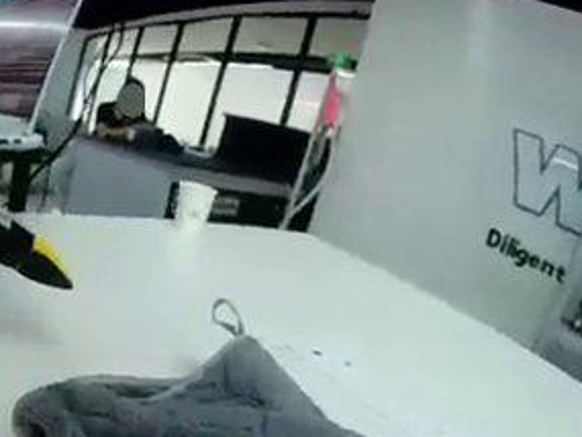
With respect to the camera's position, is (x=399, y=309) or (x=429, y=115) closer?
(x=399, y=309)

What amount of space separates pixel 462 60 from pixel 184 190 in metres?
2.372

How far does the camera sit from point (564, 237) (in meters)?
2.143

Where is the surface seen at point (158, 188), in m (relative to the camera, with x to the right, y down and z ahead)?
(-0.701, -0.173, 2.262)

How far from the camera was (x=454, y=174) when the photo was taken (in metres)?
2.539

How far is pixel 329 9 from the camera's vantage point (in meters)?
3.597

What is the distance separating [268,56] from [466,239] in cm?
272.8

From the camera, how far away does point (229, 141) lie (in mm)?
3943

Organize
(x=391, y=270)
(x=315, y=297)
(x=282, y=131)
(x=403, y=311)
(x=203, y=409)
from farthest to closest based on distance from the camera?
(x=282, y=131) > (x=391, y=270) > (x=403, y=311) > (x=315, y=297) > (x=203, y=409)

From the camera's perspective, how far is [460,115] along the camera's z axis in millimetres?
2519

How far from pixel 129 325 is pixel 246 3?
14.530 ft

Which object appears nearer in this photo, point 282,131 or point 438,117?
point 438,117

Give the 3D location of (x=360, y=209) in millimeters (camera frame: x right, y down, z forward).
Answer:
(453, -70, 2820)

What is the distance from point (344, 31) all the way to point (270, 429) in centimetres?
395.4

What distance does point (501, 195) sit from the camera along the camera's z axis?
238.5 centimetres

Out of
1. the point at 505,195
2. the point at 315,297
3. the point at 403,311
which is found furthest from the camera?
the point at 505,195

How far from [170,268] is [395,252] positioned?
230.3cm

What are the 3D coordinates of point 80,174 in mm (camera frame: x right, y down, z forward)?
(-1406, -352, 2722)

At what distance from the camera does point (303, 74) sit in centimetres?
392.8

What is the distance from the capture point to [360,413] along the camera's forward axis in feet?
1.123

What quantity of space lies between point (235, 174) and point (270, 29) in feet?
7.646

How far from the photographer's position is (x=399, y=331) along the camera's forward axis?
1.973 feet

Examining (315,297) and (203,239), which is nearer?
(315,297)
